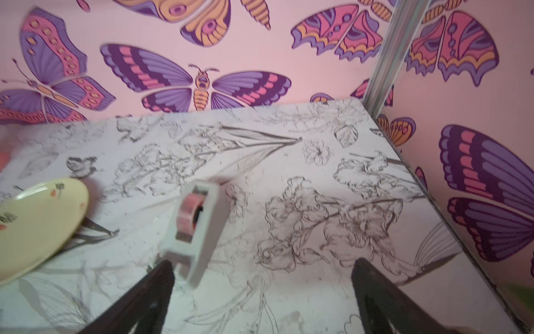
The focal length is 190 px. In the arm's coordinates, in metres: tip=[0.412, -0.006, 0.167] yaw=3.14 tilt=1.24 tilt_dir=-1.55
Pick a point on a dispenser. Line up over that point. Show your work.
Dispenser: pixel (196, 231)
Spot straight below the gripper: (273, 319)
Gap right in the picture ≈ -0.089 m
Gap up in the picture ≈ 0.074 m
Picture right, in the arm's axes = (cos(yaw), sin(yaw)) = (cos(3.14), sin(3.14)) = (-1.000, 0.002)
Picture up, in the arm's axes = (-sin(yaw), cos(yaw)) = (-0.002, -1.000)
Move = gap right × picture right + gap up × picture up = -0.089 × (-1.000, 0.002) + 0.074 × (-0.002, -1.000) = (0.089, -0.074) m
Goal = tip + move = (0.412, -0.006) + (0.089, -0.074) = (0.501, -0.080) m
Distance to move = √(0.089² + (-0.074)²) = 0.116 m
Lined up before moving (within 0.02 m)? 0.116 ≥ 0.02, so no
